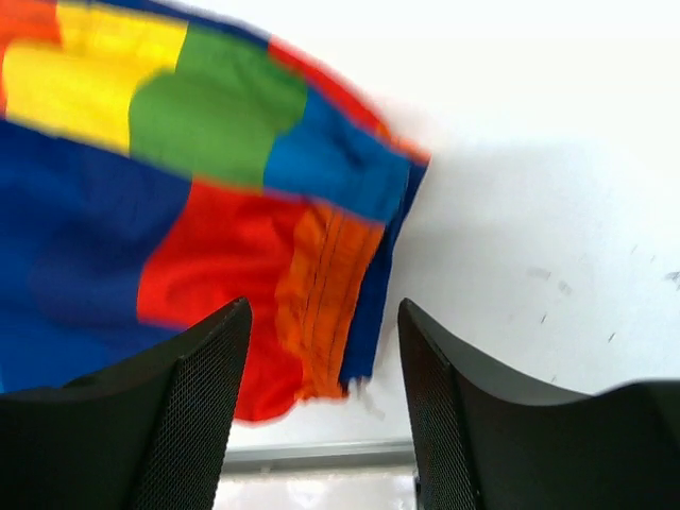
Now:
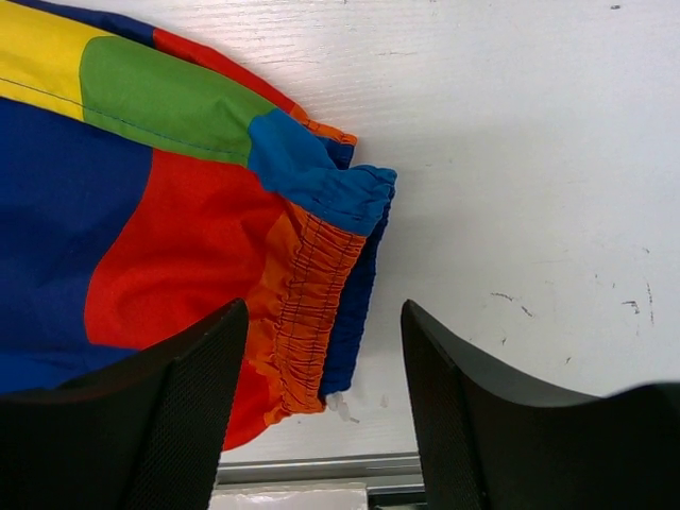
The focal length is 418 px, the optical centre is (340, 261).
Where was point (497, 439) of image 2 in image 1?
on the gripper
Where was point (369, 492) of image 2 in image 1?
[415, 479]
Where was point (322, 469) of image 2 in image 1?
[368, 453]
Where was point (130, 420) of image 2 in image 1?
on the gripper
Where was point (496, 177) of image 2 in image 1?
[526, 156]
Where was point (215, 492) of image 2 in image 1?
[267, 476]
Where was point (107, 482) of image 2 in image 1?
on the gripper
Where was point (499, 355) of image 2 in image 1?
[540, 333]
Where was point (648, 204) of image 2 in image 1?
out of view
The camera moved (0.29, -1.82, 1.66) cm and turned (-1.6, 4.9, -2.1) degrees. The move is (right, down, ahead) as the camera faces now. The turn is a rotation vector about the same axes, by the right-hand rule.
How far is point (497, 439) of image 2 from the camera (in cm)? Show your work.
In image 1: it moves with the camera, so can't triangulate
Depth by eye ≈ 6.2 cm
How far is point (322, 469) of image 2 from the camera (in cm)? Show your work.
In image 1: (368, 453)
Lens distortion: small
With the camera's turn undone = (368, 453) rotated by (1.6, -4.9, 2.1) degrees = (325, 439)
Parallax in y = 439 − 469 = -30 px
Pixels from centre = 439 − 261 = 178 px
Depth = (focal length × move down − pixels from centre × move ahead) ÷ parallax = (418 × (-1.82) − 178 × 1.66) ÷ (-30) = (-760.76 − 295.48) ÷ (-30) = -1056.24 ÷ (-30) = 35.2 cm
